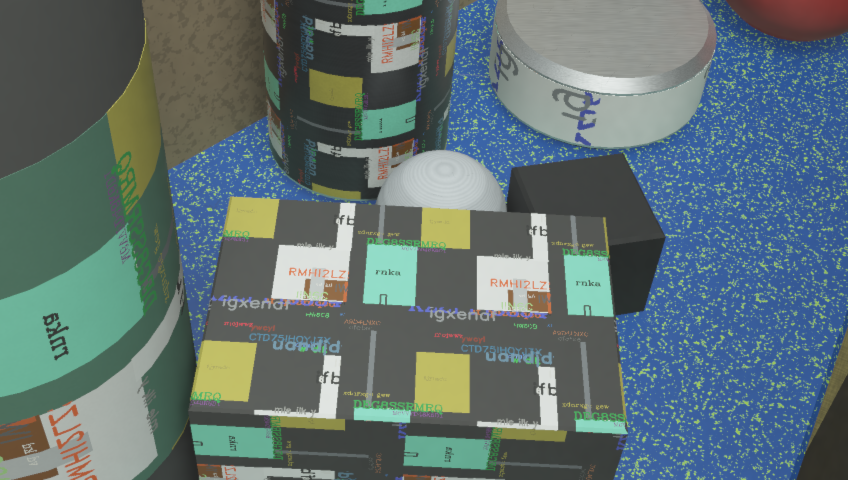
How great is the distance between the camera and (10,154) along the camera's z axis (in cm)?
20.4

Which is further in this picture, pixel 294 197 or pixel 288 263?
pixel 294 197

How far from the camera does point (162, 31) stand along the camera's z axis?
1.272 feet

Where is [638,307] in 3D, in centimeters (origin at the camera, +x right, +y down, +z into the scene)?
(7.1, 2.2, 39.2)

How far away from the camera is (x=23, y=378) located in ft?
0.799

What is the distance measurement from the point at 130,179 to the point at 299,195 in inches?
7.42

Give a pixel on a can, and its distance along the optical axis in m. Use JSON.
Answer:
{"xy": [602, 67], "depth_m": 0.427}

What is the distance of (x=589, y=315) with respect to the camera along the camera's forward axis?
31.3 cm

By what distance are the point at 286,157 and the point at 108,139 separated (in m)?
0.195

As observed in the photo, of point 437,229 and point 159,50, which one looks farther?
point 159,50

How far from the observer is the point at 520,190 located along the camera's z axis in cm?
37.8

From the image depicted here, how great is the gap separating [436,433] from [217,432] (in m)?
0.055

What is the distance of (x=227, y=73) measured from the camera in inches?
16.62

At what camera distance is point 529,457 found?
29.9 cm

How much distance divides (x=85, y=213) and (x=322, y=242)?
4.20 inches

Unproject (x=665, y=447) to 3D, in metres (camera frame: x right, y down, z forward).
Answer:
(0.074, 0.063, 0.359)

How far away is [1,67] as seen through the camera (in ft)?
0.630

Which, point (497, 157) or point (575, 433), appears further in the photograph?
point (497, 157)
